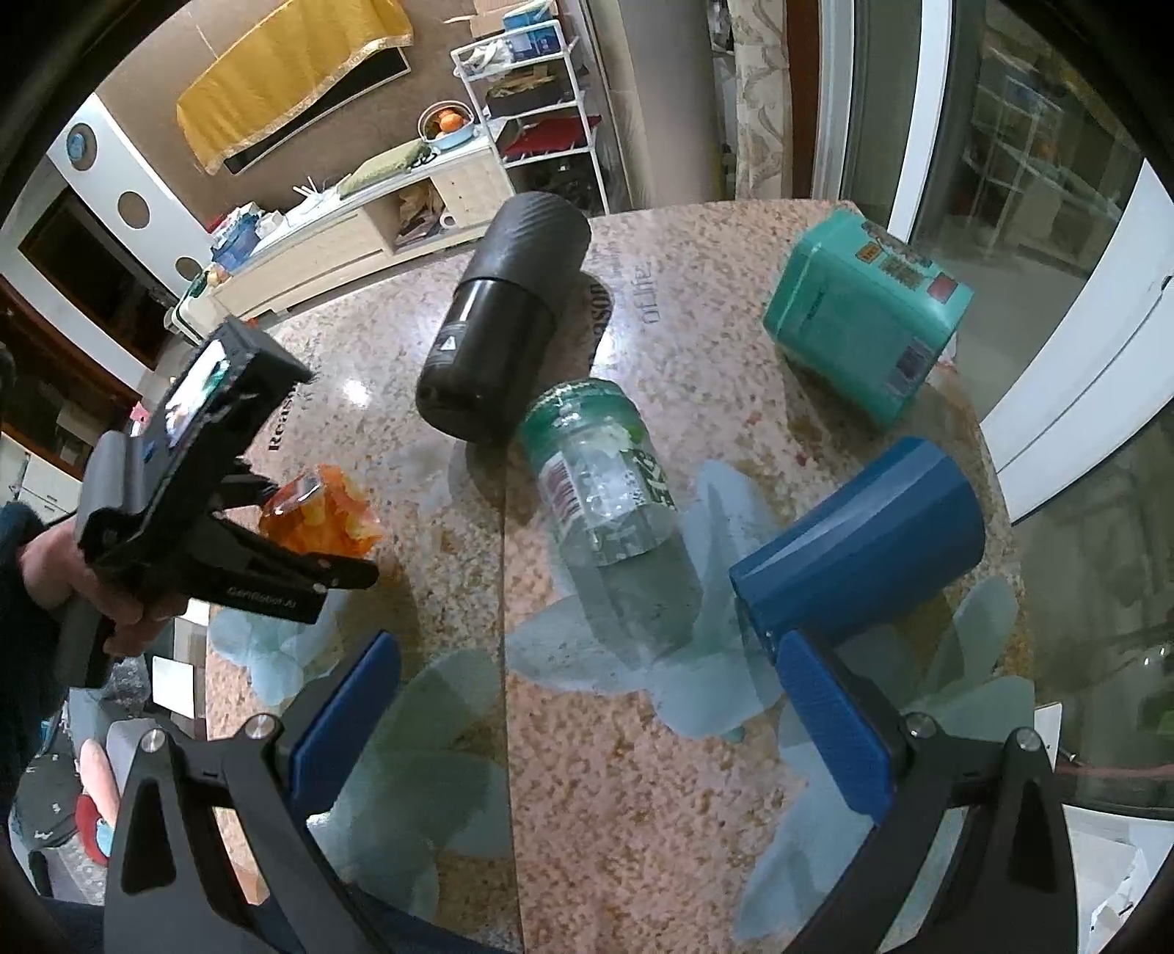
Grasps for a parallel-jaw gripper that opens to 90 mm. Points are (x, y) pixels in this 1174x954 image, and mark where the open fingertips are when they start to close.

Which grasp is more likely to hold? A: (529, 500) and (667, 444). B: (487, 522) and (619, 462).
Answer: A

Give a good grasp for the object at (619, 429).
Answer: [[524, 504], [673, 439]]

